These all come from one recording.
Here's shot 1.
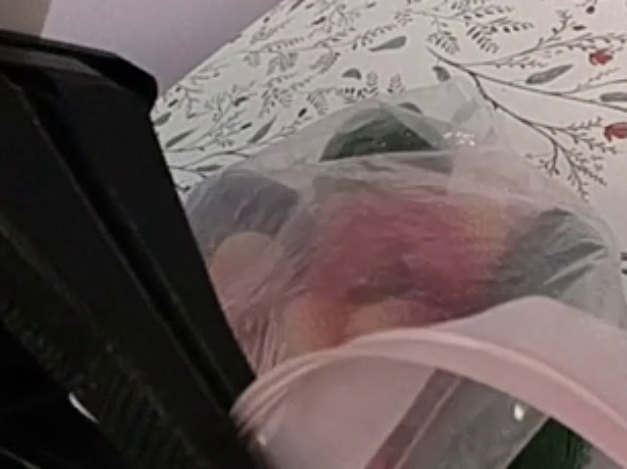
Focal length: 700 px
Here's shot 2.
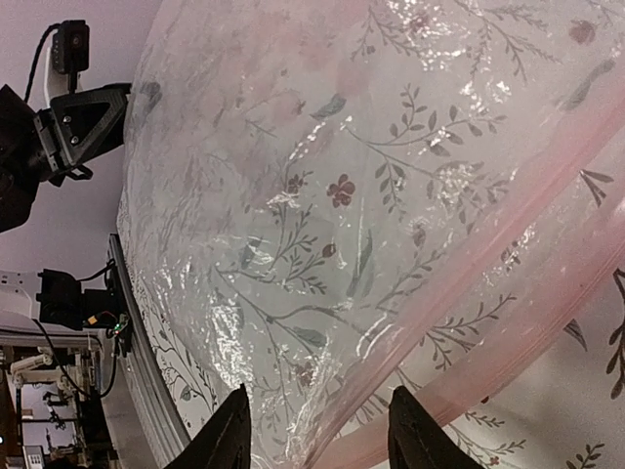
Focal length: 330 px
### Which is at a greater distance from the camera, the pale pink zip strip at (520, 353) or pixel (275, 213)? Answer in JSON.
{"value": "pixel (275, 213)"}

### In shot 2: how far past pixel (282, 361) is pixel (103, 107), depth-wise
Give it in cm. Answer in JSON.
{"value_cm": 6.0}

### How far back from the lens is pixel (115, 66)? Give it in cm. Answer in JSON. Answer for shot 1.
{"value_cm": 13.2}

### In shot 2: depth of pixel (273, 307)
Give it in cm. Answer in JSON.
{"value_cm": 19.0}

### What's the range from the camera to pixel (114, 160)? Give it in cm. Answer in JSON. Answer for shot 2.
{"value_cm": 59.5}

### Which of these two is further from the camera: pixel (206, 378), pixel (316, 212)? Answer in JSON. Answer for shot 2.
{"value": "pixel (206, 378)"}

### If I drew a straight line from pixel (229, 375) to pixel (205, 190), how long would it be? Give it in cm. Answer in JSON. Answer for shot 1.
{"value_cm": 39.2}

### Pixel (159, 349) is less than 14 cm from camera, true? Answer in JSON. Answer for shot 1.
{"value": true}

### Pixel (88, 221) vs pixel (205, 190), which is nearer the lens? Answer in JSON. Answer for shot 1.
{"value": "pixel (88, 221)"}

